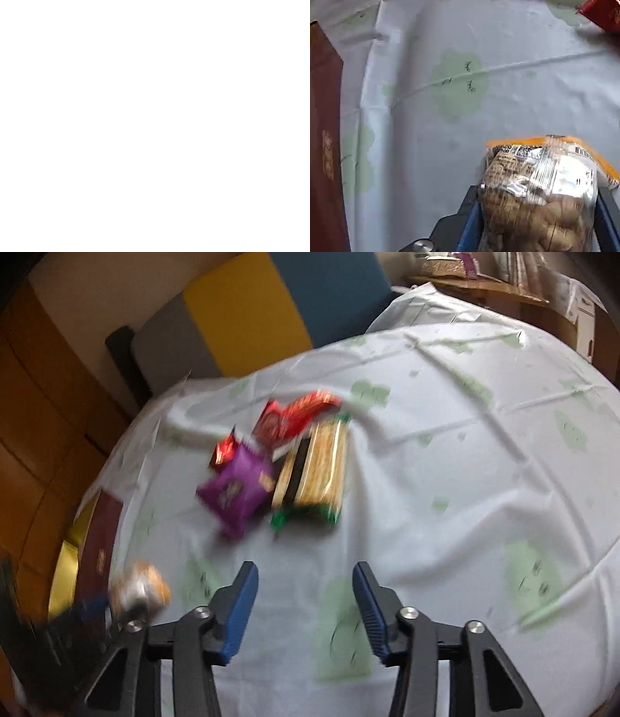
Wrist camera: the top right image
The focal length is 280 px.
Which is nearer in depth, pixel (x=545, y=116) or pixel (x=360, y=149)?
Pixel (x=545, y=116)

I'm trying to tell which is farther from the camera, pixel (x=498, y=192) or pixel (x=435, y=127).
Pixel (x=435, y=127)

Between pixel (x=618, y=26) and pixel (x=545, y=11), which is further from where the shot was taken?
Pixel (x=545, y=11)

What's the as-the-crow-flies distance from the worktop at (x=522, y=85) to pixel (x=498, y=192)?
Roughly 103 millimetres

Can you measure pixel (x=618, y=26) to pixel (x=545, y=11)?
Roughly 73 millimetres

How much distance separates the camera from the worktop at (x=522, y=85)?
Roughly 187 millimetres

